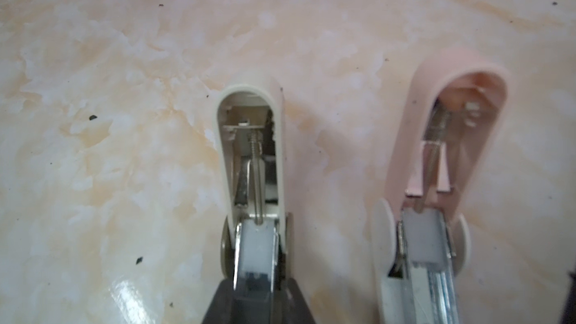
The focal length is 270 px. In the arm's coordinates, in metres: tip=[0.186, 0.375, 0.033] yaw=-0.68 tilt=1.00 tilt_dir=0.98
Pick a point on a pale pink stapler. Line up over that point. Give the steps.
Pale pink stapler: at (457, 97)
Spot straight below the gripper: (261, 297)
Gap right in the picture ~ 0.065 m
Gap up in the picture ~ 0.045 m
Picture right, in the arm's axes = (cos(yaw), sin(yaw)) = (cos(-0.68), sin(-0.68)) = (0.778, -0.629)
Picture up, in the arm's axes = (-sin(yaw), cos(yaw)) = (0.629, 0.778)
Move = gap right * picture right + gap up * picture up = 0.065 * (0.778, -0.629) + 0.045 * (0.629, 0.778) = (0.079, -0.006) m
Target = tip + move = (0.186, 0.375) + (0.079, -0.006) = (0.265, 0.369) m
Distance to move = sqrt(0.079**2 + (-0.006)**2) = 0.079 m
Lined up already (within 0.02 m)? 0.079 >= 0.02, so no
